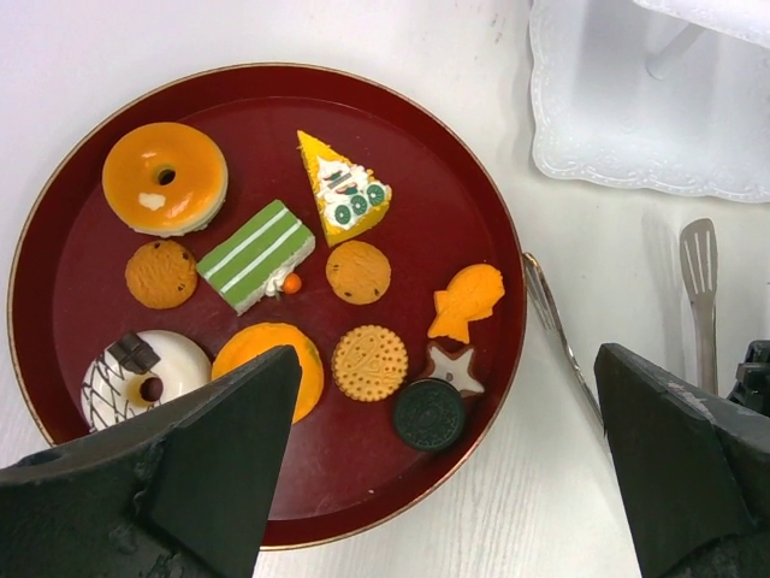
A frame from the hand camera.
Imagine looking back at the camera from the far side of the scene. Would the green striped cake located at [244, 267] be on your left or right compared to the orange fish-shaped sweet located at [465, 304]?
Answer: right
To set a cup down as far from the orange donut located at [163, 171] as possible, which side of the image should it go on, left or right?
Answer: right
If you listed the objects in the order a Hebrew reader scans a line, which comes last, the orange donut located at [163, 171] or the orange fish-shaped sweet located at [465, 304]?
Answer: the orange donut
